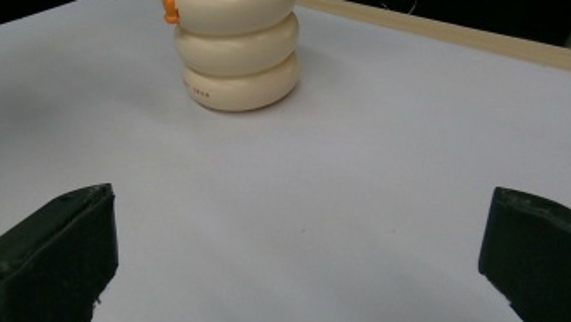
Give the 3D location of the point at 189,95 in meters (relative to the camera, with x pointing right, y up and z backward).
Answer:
(-0.088, 0.060, -0.337)

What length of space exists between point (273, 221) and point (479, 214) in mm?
120

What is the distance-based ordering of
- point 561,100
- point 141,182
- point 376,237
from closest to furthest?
1. point 376,237
2. point 141,182
3. point 561,100

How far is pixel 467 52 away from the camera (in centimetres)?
37.3

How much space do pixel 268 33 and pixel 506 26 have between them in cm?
130.6

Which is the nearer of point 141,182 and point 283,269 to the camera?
point 283,269

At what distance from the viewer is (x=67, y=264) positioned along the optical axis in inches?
2.57

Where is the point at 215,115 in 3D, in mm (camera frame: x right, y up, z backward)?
(-59, 38, -310)

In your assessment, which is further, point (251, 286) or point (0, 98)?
point (0, 98)

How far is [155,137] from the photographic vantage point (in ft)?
0.956

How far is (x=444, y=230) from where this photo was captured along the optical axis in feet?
0.706

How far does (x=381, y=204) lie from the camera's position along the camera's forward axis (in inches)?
9.11

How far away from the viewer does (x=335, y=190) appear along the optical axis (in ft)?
0.793

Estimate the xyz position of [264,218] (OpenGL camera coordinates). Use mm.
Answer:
(-13, -35, -227)

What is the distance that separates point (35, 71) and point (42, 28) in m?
0.136

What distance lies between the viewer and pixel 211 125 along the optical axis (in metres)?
0.301

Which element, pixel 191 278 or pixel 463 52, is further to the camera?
pixel 463 52

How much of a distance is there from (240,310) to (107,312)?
69mm

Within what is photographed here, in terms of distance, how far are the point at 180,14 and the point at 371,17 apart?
30.5 centimetres

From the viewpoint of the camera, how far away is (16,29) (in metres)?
0.486

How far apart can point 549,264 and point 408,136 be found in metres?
0.214

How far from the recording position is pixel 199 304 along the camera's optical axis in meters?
0.186

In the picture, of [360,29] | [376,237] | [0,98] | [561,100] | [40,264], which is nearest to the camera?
[40,264]
